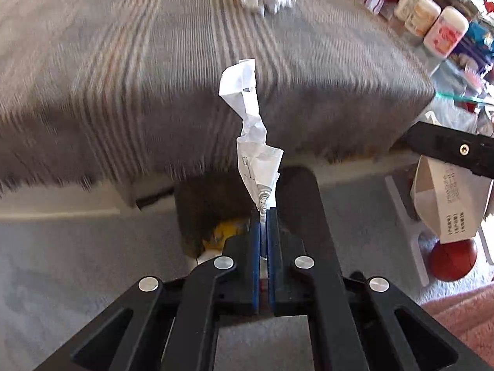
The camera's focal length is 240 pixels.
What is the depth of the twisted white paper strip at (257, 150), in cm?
12.7
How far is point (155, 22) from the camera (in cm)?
20.0
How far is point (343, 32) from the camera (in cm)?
27.1
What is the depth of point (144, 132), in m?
0.195
